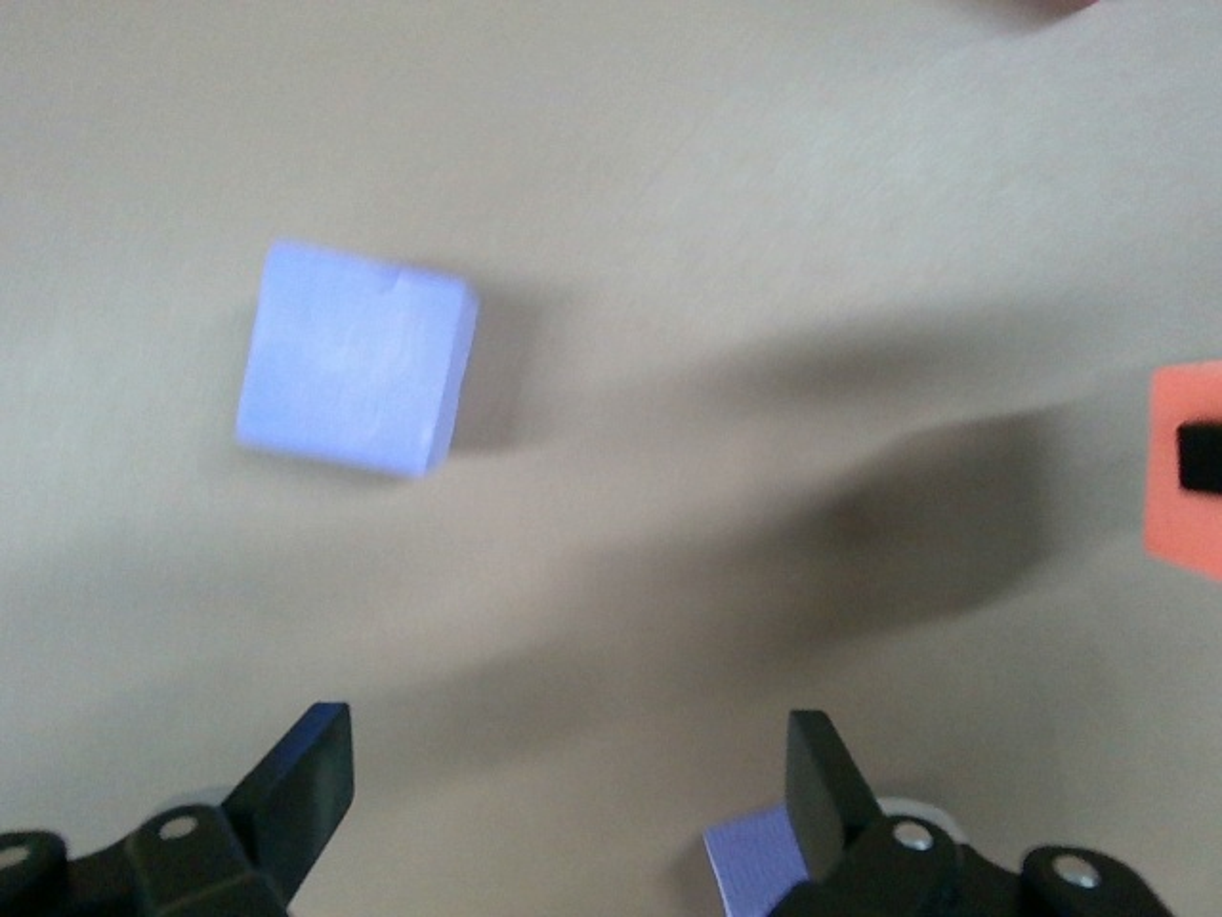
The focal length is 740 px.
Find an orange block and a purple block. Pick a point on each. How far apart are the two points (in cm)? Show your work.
Orange block: pixel (1186, 392), depth ~ 23.8 cm
Purple block: pixel (358, 342), depth ~ 22.1 cm
Difference across the image ~ 26.3 cm
Depth difference = 23.8 - 22.1 = 1.7 cm
Distance = sqrt(difference across the image**2 + depth difference**2) = sqrt(26.3**2 + 1.7**2) = 26.4 cm
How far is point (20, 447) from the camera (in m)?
0.268
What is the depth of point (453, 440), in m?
0.285
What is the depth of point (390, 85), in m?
0.266
